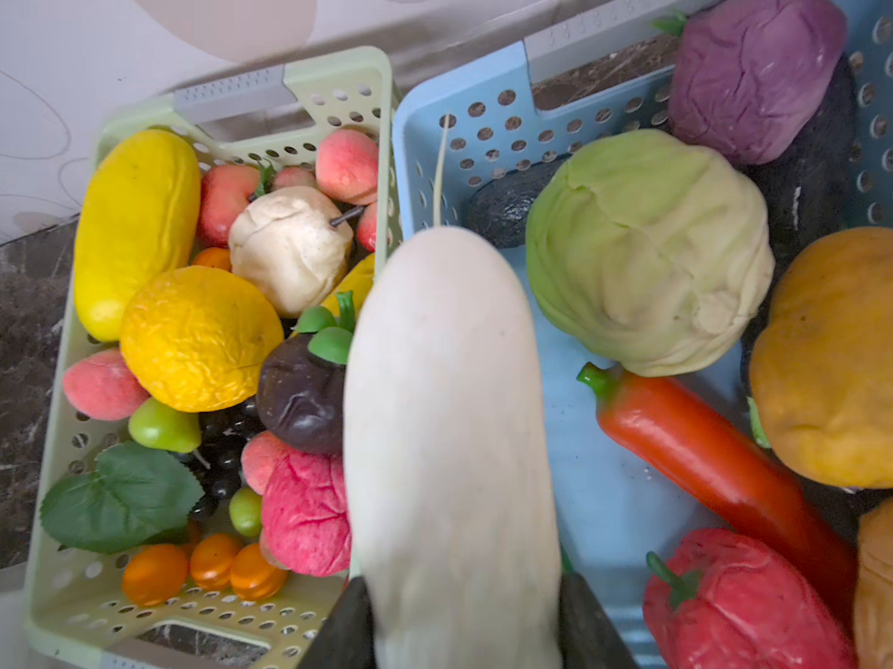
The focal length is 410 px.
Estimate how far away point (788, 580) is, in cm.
15.3
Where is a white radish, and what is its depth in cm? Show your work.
Position in the image: (447, 413)
Opposite edges: (347, 489), (550, 476)
Size in pixels = √((550 - 347)² + (489 - 476)²) = 203 px
Actual size ≈ 3.9 cm
Depth = focal length · actual size / size in pixels = 410 · 3.9 / 203 = 7.9 cm
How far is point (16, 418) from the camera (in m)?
0.379
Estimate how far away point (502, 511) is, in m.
0.074
